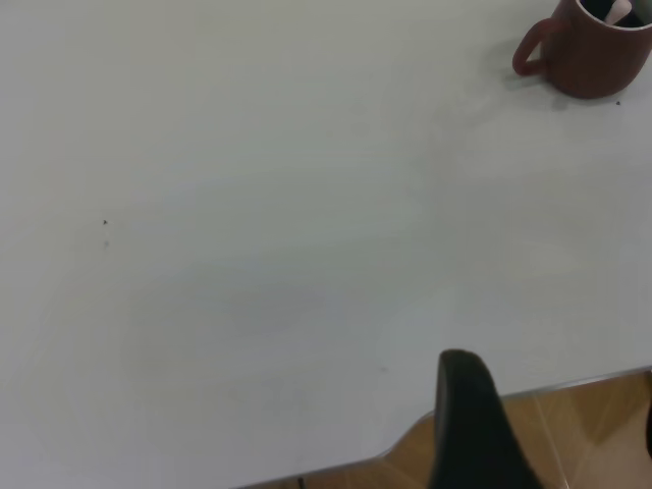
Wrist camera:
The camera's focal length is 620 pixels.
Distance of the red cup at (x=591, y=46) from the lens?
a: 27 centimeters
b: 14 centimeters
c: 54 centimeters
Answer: c: 54 centimeters
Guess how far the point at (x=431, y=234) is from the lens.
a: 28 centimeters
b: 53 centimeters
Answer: b: 53 centimeters
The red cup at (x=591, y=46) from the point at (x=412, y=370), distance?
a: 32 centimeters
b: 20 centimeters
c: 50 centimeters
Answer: a: 32 centimeters
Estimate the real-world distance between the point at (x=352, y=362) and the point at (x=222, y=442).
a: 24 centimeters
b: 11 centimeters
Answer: b: 11 centimeters
